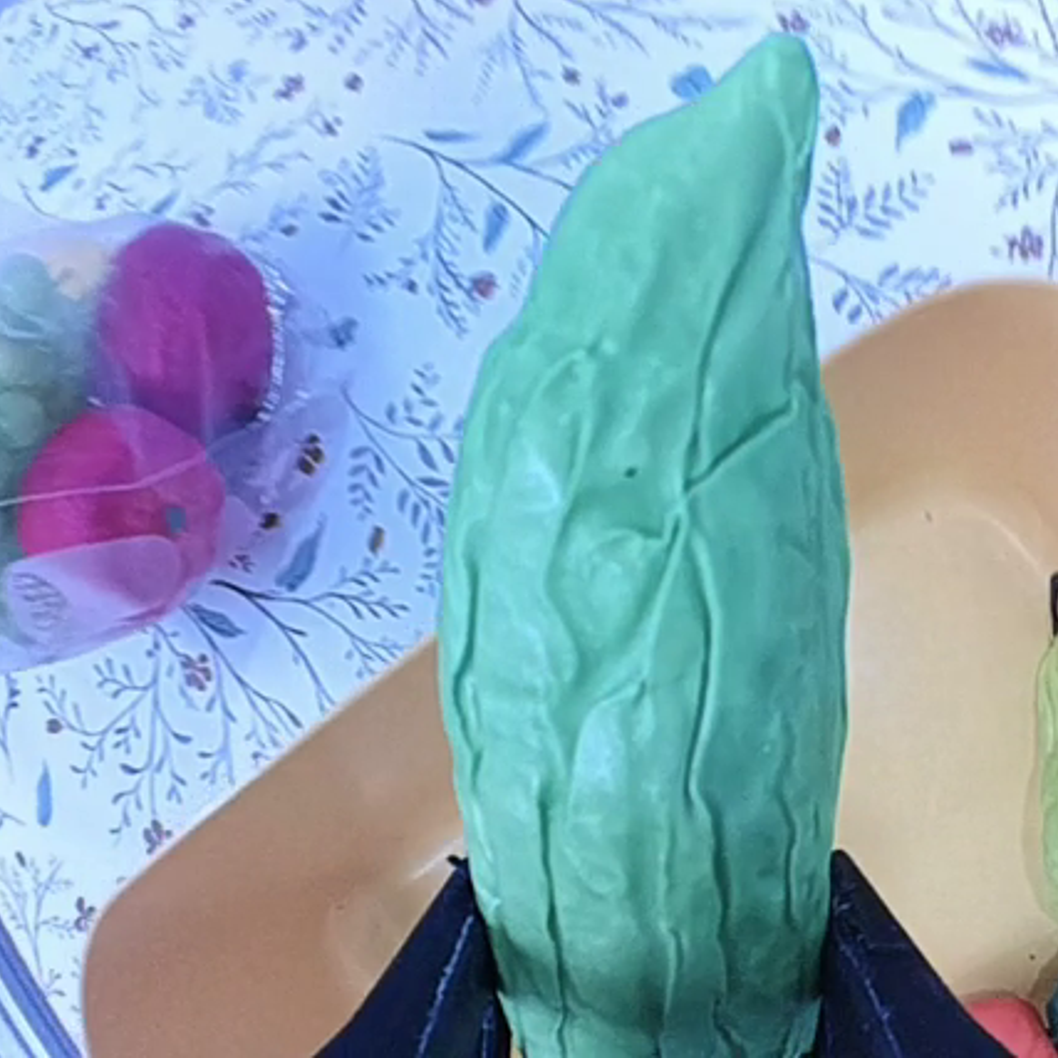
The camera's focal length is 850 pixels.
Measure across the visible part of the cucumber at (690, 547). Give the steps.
Real span ≈ 3.4 cm
Endpoints: (447, 547), (846, 547)
Apparent span = 846 − 447 = 399 px
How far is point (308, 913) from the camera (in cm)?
22.8
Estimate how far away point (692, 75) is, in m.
0.323
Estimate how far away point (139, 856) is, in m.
0.271
